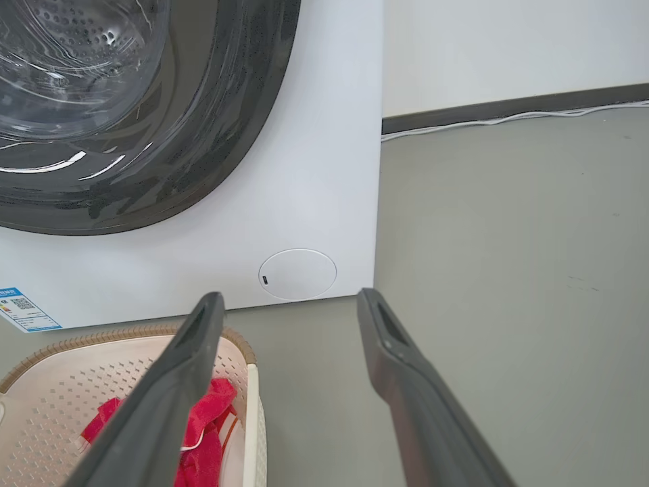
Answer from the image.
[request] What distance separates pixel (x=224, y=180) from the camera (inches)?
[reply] 14.6 inches.
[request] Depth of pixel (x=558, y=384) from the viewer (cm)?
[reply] 42.2 centimeters.
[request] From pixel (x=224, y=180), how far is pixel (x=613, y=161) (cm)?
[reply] 83.6 centimeters.
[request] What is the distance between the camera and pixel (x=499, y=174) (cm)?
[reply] 77.1 centimeters.
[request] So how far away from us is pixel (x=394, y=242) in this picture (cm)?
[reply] 63.7 centimeters.
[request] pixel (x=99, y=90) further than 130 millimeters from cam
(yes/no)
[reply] Yes.
